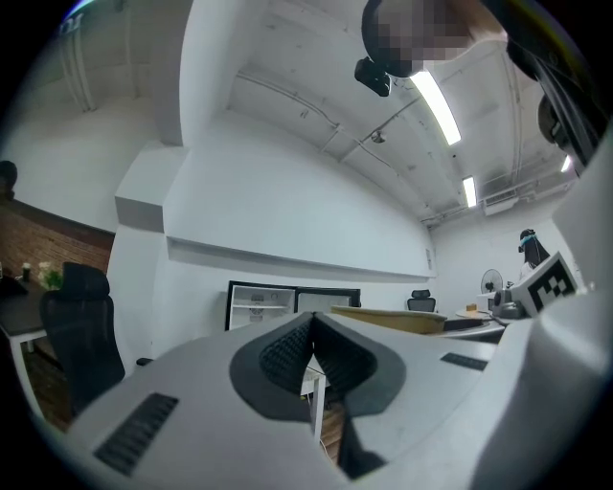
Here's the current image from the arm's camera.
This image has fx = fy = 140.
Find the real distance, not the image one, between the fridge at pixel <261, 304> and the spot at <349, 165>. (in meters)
about 2.28 m
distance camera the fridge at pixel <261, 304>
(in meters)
about 0.96 m
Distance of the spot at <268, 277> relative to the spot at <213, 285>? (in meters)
about 0.48 m
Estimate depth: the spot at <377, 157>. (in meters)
about 1.86 m
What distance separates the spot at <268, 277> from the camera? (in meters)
about 1.29 m
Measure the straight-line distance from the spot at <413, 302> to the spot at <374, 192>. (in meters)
about 2.39 m
